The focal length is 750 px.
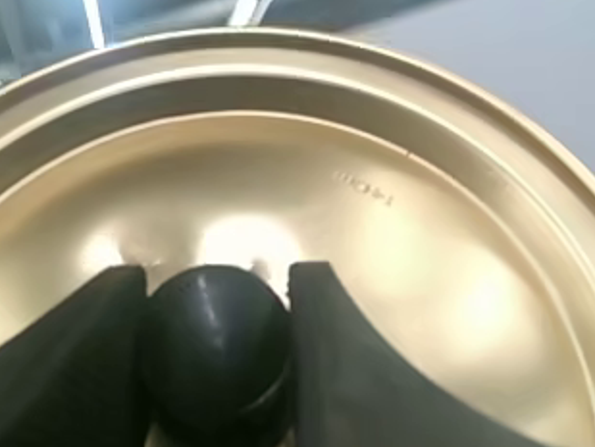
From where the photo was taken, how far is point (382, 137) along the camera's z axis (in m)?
0.16

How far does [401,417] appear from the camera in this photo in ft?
0.23

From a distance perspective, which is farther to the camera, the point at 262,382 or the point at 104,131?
the point at 104,131

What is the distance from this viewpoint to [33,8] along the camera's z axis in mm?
2607

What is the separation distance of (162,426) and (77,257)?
0.164 feet

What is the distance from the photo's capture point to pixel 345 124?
0.534 feet

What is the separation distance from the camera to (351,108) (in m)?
0.16

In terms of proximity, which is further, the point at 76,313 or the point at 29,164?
the point at 29,164

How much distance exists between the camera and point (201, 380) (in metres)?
0.12

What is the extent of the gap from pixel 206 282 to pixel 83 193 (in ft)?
0.18

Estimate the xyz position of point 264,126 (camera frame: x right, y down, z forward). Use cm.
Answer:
(-0.7, -2.2, 16.4)

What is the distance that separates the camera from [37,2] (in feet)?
8.55

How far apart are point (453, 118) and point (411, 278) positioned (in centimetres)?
3.4

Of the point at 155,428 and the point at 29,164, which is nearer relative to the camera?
the point at 155,428

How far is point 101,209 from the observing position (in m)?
0.16

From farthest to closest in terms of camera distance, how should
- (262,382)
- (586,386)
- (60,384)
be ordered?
(586,386) → (262,382) → (60,384)

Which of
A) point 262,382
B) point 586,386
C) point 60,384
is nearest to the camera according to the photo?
point 60,384

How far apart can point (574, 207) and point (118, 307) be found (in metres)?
0.09

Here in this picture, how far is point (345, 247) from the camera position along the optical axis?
0.523 ft

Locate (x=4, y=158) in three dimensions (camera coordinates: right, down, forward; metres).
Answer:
(-0.060, -0.013, 0.153)

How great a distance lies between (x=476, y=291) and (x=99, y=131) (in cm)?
8.6

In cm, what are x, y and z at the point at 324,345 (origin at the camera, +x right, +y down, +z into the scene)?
(0.3, 1.4, 9.0)

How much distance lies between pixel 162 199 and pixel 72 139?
23 millimetres
